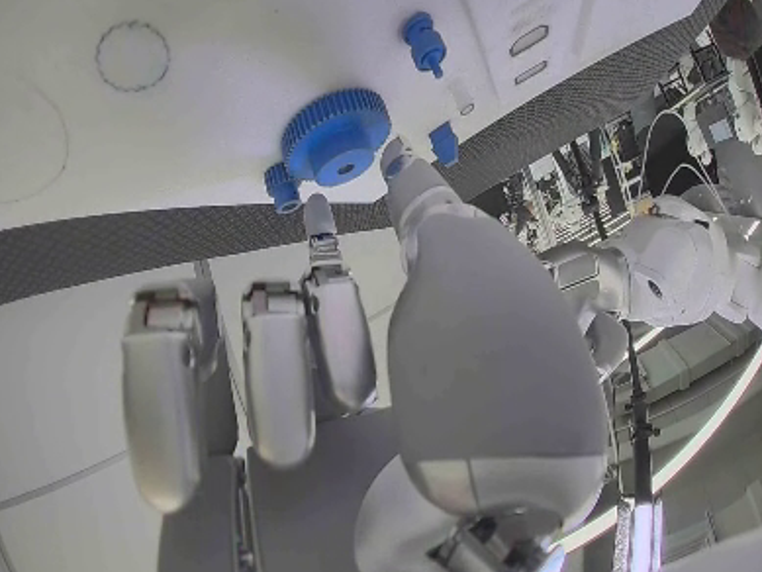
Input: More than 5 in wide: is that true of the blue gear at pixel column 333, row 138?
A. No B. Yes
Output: A. No
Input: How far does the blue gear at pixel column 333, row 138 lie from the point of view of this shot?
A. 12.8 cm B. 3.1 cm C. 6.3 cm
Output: A. 12.8 cm
